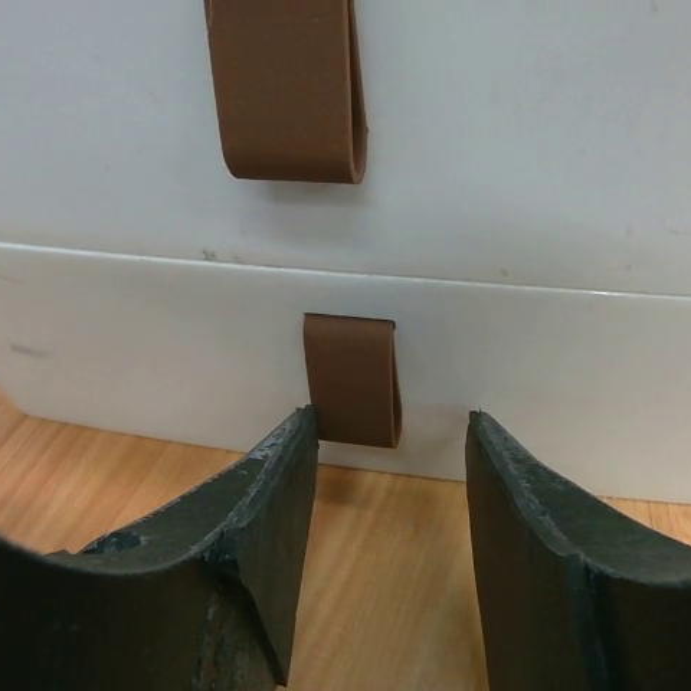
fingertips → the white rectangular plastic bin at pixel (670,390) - 2.5 inches
